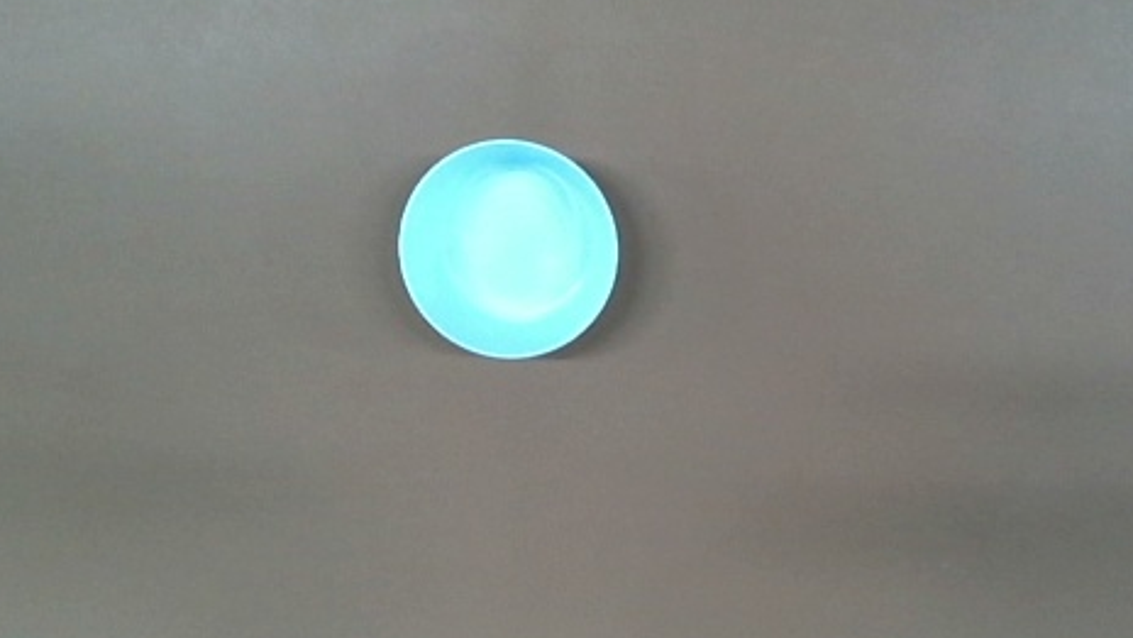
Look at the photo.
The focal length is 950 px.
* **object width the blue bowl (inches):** 4.8
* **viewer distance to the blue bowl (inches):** 21.8
